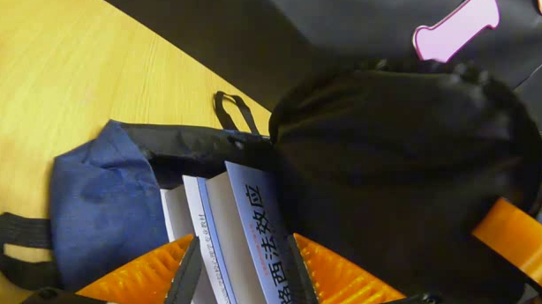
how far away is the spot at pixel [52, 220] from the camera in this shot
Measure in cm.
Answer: 13.6 cm.
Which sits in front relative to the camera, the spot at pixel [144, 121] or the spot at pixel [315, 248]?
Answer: The spot at pixel [315, 248].
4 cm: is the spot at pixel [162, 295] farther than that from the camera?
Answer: Yes.
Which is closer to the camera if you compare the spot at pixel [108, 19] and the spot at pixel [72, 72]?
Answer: The spot at pixel [72, 72].
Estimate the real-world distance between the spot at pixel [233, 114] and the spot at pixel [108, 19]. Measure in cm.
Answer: 27.3 cm.
